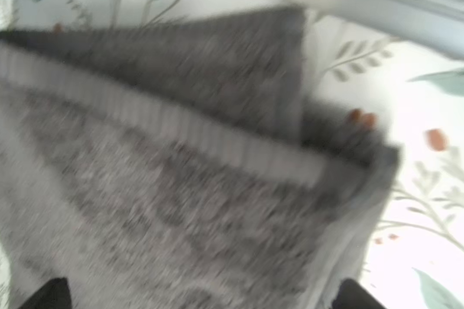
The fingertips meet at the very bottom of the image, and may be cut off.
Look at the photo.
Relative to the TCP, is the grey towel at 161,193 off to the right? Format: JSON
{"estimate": false}
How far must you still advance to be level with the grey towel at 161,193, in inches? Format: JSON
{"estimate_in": 2.3}
